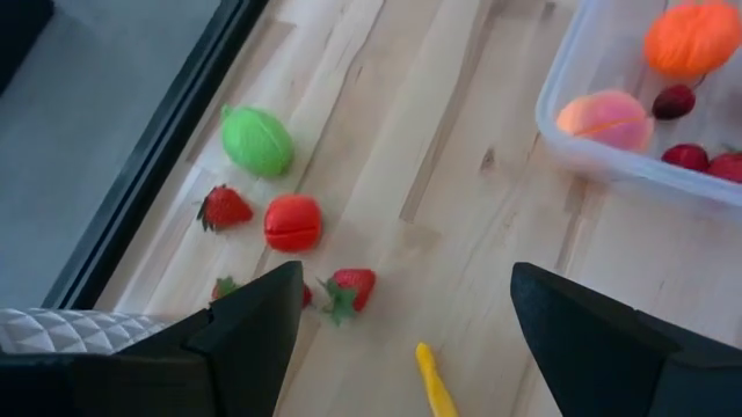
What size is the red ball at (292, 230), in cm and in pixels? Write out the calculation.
Actual size ≈ 4.3 cm
Edges: (292, 195), (292, 253)
Size in pixels = 253 − 195 = 58 px
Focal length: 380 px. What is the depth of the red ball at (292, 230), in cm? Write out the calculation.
Distance from the camera = focal length × actual size / size in pixels = 380 × 4.3 / 58 = 28.2 cm
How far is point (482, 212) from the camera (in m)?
0.28
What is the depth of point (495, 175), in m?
0.28
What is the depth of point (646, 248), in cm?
24.3
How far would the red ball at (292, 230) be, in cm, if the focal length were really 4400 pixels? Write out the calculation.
Distance from the camera = focal length × actual size / size in pixels = 4400 × 4.3 / 58 = 326.2 cm
